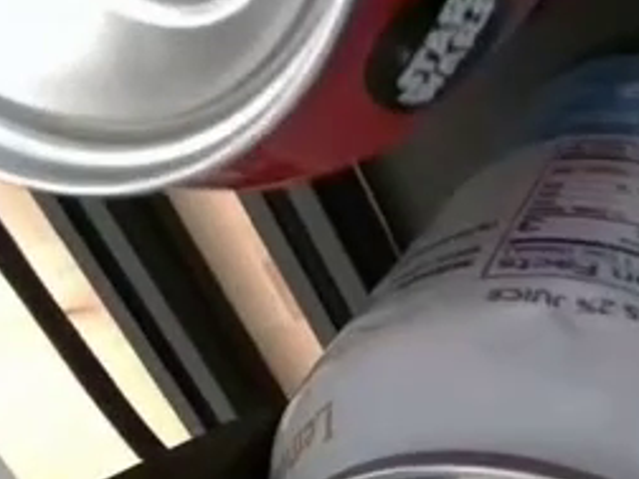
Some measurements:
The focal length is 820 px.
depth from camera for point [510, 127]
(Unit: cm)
about 17.9 centimeters
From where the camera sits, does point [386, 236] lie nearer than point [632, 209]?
no
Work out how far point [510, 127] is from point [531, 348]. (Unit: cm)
about 10.8 centimeters
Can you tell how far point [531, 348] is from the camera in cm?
about 7.9 centimeters
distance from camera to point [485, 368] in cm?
about 7.9 centimeters
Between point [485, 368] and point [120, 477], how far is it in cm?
about 3.7 centimeters
